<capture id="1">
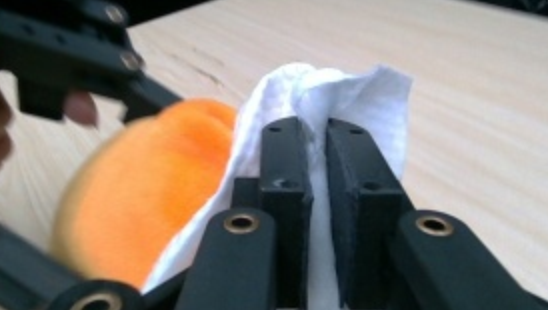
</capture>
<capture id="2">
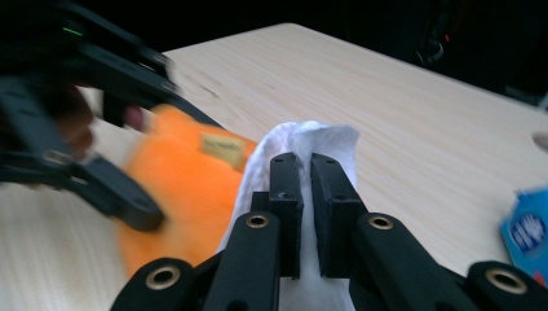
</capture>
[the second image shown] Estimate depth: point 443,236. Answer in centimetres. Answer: 23.4
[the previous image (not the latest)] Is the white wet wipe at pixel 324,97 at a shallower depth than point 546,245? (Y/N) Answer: Y
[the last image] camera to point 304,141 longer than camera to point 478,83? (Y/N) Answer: N
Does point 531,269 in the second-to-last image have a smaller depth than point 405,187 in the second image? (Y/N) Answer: Y
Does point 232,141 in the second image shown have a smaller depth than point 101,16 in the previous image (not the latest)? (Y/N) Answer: Y
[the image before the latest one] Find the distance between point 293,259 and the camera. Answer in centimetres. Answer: 7.6
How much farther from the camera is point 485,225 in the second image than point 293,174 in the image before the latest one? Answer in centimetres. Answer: 16.4
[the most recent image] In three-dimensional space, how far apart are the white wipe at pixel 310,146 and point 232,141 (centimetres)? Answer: 3.5
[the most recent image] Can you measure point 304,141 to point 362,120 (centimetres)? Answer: 27.4
